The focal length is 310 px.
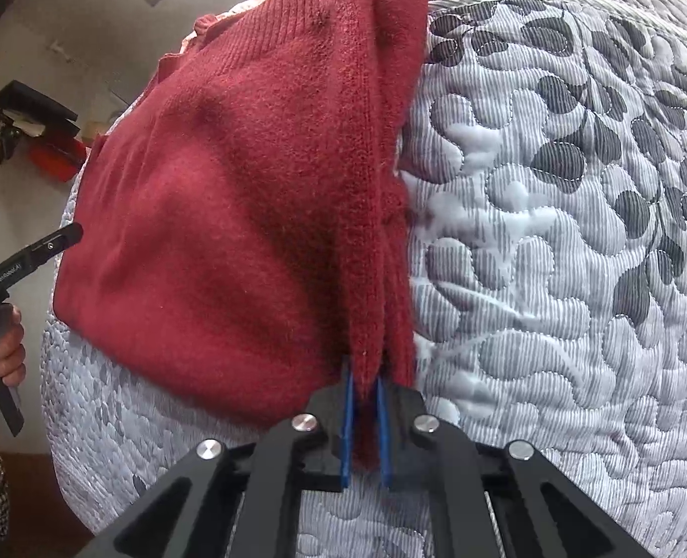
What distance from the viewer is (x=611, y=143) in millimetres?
82

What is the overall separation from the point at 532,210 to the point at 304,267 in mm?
95

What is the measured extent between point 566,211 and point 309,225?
104mm

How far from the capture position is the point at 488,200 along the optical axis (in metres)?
0.104

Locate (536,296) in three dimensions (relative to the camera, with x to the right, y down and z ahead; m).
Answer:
(0.070, 0.006, 0.096)

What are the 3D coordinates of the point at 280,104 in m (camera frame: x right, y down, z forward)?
(-0.033, -0.087, 0.133)

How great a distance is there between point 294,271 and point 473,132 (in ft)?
0.313

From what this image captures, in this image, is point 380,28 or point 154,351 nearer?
point 380,28

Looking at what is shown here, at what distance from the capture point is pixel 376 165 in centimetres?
10.1

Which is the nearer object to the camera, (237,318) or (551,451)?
(551,451)

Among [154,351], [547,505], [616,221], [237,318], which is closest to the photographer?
[547,505]

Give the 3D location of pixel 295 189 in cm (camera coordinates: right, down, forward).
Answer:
(-2.1, -3.8, 12.5)

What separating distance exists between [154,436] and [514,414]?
0.234 metres

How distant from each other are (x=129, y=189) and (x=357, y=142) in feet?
0.756

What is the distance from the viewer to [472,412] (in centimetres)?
10.1

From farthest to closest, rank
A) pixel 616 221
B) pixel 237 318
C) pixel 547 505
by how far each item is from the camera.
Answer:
pixel 237 318, pixel 616 221, pixel 547 505

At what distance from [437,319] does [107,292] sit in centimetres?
26.9

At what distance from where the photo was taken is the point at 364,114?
10.0cm

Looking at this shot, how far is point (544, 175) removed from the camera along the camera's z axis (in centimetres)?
9.5

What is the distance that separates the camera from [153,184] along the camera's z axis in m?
0.186

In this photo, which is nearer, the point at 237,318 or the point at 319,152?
the point at 319,152

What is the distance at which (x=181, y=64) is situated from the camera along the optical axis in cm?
22.4

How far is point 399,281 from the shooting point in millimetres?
111
